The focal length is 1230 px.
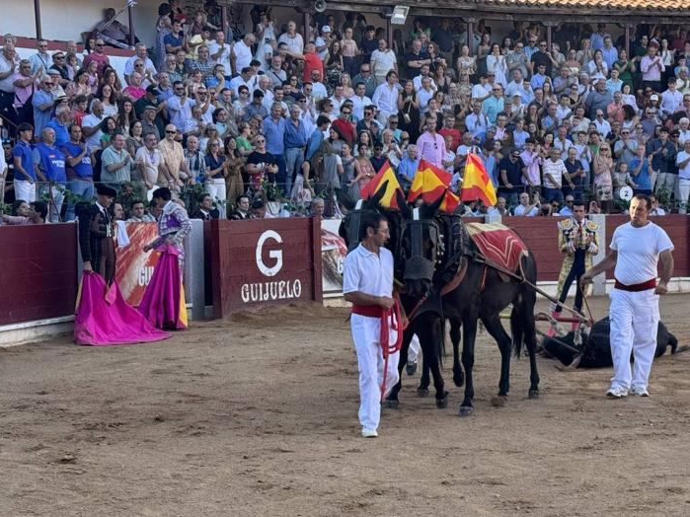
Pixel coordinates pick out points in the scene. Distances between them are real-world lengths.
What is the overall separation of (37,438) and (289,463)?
1931 mm

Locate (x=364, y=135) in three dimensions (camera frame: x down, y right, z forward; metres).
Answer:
(-1.81, 0.29, 18.00)

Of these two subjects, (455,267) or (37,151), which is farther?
(37,151)

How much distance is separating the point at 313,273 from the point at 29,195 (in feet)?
14.6

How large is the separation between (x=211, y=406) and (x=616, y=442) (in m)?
3.21

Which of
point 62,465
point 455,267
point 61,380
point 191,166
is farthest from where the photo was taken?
point 191,166

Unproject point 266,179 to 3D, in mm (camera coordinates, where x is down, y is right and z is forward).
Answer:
(-1117, -1110, 17222)

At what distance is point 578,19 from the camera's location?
88.6 ft

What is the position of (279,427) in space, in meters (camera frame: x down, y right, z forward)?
(1.19, -0.46, 8.61)

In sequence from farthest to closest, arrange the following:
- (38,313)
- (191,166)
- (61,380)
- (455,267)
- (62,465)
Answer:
(191,166), (38,313), (61,380), (455,267), (62,465)

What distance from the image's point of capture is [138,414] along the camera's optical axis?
9.14 meters

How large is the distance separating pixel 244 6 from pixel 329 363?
1277 cm

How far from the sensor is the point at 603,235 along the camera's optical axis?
2032cm

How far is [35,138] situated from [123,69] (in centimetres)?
427

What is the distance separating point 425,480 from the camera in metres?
6.91

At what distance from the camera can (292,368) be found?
11.6 meters

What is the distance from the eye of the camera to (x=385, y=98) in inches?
805

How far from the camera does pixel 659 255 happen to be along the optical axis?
975cm

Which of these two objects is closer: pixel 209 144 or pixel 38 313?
pixel 38 313

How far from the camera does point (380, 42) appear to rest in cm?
2170

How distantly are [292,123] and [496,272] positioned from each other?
28.5 feet

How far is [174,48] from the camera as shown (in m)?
18.7

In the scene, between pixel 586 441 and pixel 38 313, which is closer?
pixel 586 441
